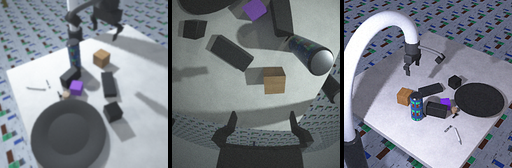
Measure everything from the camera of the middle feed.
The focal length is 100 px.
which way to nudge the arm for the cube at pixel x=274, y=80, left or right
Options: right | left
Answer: right
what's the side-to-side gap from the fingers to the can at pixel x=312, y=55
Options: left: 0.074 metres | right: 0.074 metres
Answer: right: 0.074 metres
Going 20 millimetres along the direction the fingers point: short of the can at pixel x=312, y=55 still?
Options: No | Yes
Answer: Yes
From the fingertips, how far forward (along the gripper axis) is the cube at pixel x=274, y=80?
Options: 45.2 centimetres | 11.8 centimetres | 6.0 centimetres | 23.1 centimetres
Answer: 11.8 centimetres
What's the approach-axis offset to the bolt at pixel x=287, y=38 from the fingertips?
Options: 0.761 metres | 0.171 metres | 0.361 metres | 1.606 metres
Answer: 0.171 metres
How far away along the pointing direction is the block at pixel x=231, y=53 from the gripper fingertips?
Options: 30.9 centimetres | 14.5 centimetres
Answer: 14.5 centimetres
